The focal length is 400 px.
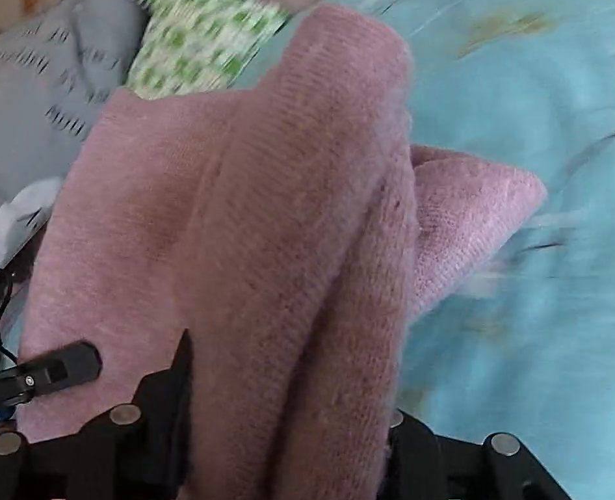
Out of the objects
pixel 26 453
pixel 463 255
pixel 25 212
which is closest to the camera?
pixel 26 453

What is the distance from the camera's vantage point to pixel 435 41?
9.96 inches

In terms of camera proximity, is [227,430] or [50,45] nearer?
[227,430]

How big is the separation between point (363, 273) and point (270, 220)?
0.077 feet

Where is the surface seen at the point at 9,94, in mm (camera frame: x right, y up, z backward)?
(-456, 245, -464)

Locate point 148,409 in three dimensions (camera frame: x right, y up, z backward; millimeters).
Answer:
(-35, -36, -80)

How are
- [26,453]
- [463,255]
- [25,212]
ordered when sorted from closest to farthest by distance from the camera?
[26,453]
[463,255]
[25,212]

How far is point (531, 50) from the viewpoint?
0.19m

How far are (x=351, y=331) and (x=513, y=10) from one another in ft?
0.81

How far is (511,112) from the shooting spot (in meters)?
0.19

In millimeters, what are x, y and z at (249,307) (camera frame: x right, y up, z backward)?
(-13, -13, -88)

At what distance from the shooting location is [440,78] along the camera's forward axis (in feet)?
0.79

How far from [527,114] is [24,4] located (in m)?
1.84

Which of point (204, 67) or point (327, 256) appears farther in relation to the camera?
point (204, 67)

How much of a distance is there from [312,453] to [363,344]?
25 mm

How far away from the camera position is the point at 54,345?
0.509ft

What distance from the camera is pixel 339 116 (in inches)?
3.41

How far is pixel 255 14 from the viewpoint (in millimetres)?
468

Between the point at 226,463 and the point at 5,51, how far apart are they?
30.35 inches

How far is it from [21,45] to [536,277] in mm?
772

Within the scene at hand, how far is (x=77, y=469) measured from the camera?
2.23 inches

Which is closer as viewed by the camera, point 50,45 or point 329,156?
point 329,156

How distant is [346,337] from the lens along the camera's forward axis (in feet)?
0.27
